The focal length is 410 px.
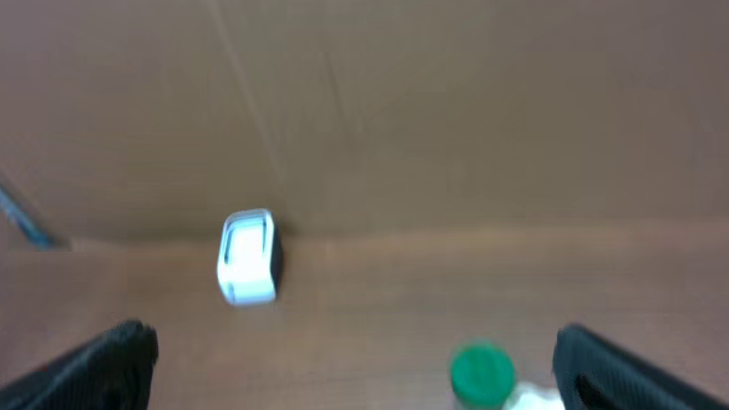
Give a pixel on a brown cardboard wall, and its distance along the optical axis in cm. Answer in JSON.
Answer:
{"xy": [379, 85], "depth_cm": 57.7}

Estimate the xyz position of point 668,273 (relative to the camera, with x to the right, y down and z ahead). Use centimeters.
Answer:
(41.8, 9.4, 55.5)

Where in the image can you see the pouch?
(535, 405)

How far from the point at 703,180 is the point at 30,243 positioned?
1.404m

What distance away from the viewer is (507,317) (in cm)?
55.5

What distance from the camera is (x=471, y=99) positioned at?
0.567 m

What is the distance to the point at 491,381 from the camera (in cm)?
40.7

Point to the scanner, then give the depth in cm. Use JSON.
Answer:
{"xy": [248, 258], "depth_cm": 66.1}

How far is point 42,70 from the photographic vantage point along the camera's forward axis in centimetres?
66.7

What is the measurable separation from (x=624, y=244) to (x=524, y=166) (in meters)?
0.191

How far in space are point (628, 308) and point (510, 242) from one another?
0.188 m

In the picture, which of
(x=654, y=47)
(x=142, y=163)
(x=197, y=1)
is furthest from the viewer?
(x=142, y=163)

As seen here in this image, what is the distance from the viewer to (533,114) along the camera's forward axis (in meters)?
0.565

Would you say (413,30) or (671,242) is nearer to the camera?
(413,30)

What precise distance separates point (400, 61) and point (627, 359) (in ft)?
1.728

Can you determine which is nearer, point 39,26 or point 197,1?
point 197,1

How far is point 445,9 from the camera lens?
49.8 centimetres

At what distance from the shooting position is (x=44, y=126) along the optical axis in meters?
0.750

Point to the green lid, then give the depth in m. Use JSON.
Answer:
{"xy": [481, 374], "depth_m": 0.414}

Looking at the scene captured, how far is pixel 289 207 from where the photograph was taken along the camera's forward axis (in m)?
0.759

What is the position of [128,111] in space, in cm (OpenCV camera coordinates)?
(-40.6, -16.1, 68.7)
